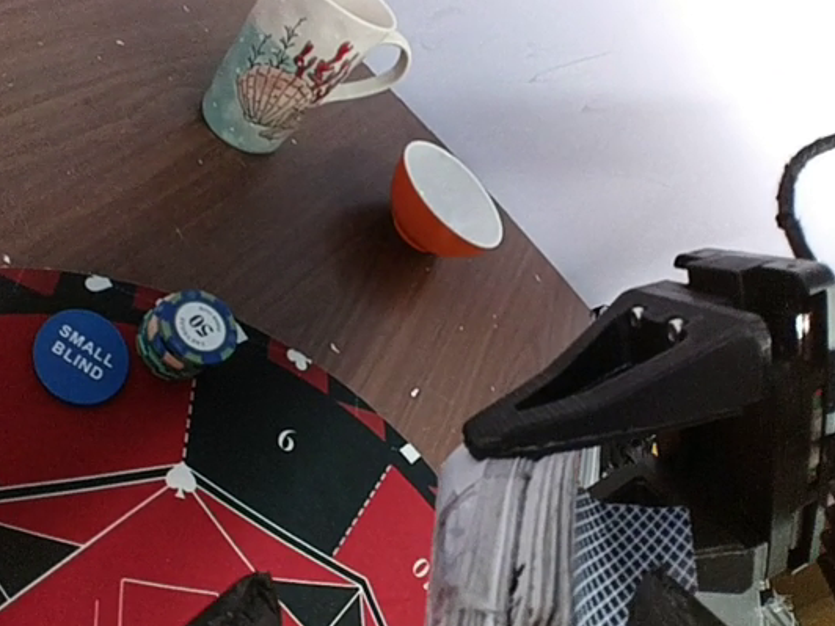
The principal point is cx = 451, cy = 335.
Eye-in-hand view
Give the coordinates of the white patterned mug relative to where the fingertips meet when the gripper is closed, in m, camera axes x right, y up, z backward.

[-0.087, 0.244, -0.188]

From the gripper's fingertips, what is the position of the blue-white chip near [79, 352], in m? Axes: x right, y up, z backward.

[-0.173, 0.045, -0.110]

